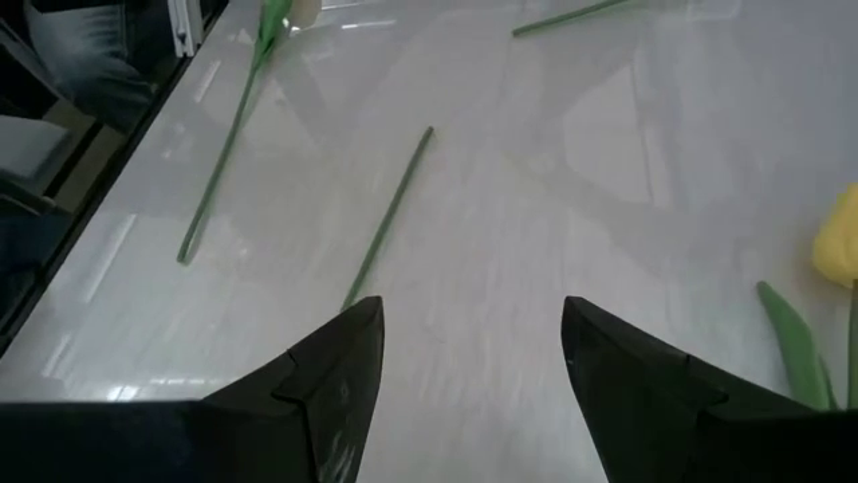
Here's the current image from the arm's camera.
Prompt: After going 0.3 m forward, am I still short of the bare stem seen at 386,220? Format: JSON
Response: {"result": false}

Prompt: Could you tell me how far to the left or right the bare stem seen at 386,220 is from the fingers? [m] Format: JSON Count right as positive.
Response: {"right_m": -0.040}

